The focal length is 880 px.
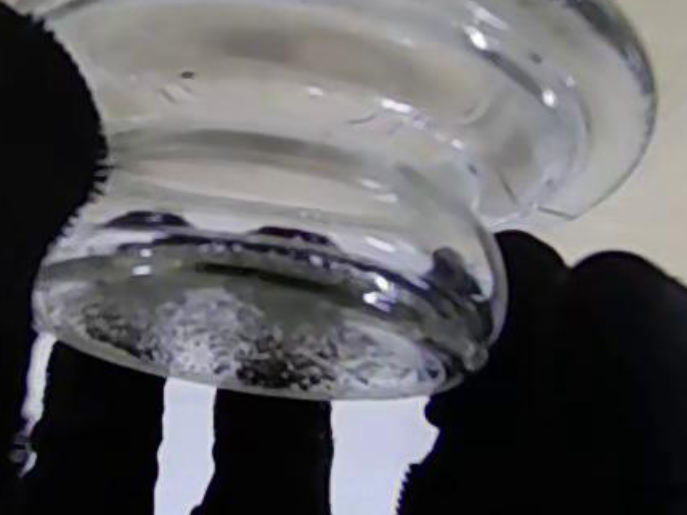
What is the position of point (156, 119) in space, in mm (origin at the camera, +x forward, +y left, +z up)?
(93, 21, 15)

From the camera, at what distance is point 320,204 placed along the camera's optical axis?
3.63 inches

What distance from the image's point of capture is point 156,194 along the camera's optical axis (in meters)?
0.09

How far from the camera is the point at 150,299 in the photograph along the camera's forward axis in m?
0.10

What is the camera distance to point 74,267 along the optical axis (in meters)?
0.10

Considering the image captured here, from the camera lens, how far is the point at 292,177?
9.2cm

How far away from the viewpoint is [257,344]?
10.5 centimetres

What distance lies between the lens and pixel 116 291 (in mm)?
100

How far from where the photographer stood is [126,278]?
3.87 inches

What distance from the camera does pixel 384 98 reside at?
0.10 meters

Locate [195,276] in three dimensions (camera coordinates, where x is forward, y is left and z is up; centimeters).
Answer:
(9.7, 1.7, -0.2)

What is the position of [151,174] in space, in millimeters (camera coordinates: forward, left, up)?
(92, 21, 9)
